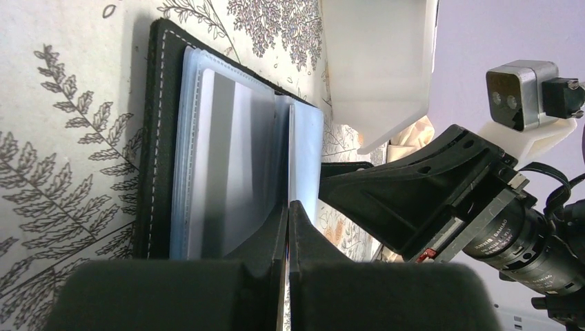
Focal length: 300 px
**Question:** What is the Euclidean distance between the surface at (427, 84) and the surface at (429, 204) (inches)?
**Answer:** The Euclidean distance from the surface at (427, 84) to the surface at (429, 204) measures 3.4 inches.

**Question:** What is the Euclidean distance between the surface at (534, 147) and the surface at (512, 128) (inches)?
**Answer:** The Euclidean distance from the surface at (534, 147) to the surface at (512, 128) measures 0.8 inches.

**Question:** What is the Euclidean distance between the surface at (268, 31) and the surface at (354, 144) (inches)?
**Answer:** The Euclidean distance from the surface at (268, 31) to the surface at (354, 144) measures 8.8 inches.

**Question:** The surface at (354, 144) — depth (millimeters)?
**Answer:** Looking through the camera, the surface at (354, 144) is about 357 millimeters away.

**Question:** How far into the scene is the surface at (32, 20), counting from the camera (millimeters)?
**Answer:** Seen from the camera, the surface at (32, 20) lies at a depth of 66 millimeters.

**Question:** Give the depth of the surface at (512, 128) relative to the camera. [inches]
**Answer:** The distance from the camera to the surface at (512, 128) is 8.4 inches.

